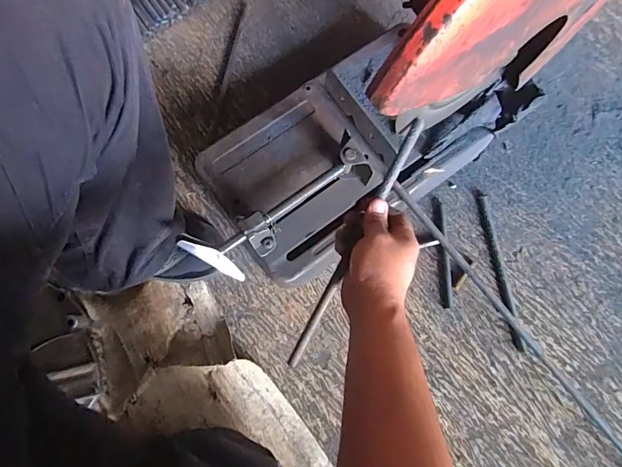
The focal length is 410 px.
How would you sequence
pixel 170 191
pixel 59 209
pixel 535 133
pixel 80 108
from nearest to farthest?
pixel 80 108 < pixel 59 209 < pixel 170 191 < pixel 535 133

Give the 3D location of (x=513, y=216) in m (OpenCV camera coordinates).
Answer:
(0.347, -0.030, 0.704)

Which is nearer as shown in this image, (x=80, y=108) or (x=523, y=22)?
(x=523, y=22)

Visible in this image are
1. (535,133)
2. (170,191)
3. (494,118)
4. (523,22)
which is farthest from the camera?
(535,133)

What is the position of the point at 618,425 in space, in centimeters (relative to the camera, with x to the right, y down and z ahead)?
(47.0, 29.3, 62.7)

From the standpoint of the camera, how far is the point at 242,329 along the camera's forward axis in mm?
658

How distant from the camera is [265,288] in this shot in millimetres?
671

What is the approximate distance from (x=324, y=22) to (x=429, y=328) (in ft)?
1.937

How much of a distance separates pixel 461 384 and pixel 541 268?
0.235 meters

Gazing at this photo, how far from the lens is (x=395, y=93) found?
283mm

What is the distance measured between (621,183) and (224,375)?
2.456ft

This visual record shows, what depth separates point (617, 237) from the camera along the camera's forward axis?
0.698m

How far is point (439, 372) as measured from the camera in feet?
2.133

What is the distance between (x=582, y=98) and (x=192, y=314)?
79.2cm

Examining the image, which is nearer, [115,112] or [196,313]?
[115,112]

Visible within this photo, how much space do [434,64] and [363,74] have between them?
436mm

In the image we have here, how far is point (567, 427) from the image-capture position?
2.068ft

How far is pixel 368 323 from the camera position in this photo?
0.358m

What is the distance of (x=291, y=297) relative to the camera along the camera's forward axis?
67.1 centimetres

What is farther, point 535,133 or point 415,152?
point 535,133

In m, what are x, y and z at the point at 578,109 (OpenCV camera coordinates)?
(0.488, -0.226, 0.749)

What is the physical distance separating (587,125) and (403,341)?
2.137 feet

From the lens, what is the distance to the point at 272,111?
2.166ft
